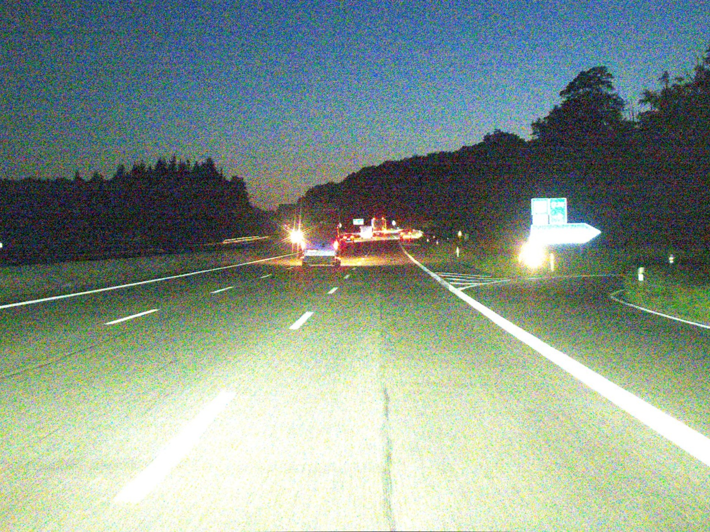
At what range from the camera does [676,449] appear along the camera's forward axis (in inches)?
448

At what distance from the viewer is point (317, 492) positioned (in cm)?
925

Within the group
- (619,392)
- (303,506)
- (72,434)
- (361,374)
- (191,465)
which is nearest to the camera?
(303,506)

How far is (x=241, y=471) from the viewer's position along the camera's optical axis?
10.1 meters

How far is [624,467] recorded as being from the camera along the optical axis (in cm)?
1042

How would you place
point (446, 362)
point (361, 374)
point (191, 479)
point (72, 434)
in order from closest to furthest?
point (191, 479)
point (72, 434)
point (361, 374)
point (446, 362)

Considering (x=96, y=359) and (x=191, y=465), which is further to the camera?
(x=96, y=359)

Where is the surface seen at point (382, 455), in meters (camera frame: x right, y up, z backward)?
(0.20, -1.35, -10.92)

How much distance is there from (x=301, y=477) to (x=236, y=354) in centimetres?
1072

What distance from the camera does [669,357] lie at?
20.3 m

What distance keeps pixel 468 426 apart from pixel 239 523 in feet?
15.4

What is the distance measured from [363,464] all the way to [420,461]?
0.42 m

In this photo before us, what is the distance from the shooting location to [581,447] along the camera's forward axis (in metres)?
11.5

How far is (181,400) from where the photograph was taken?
1464 cm

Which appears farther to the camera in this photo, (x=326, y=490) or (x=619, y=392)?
(x=619, y=392)

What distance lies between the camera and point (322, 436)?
12.0 metres

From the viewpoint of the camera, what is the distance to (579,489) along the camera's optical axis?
31.1ft

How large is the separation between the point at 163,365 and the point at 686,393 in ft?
21.2

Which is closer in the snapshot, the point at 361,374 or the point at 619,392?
the point at 619,392

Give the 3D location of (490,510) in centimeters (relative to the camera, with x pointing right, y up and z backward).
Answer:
(77, -139, -866)

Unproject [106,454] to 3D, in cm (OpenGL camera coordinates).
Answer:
(-178, -134, -1095)

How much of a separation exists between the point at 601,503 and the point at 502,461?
171 cm

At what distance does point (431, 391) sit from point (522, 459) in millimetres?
4804
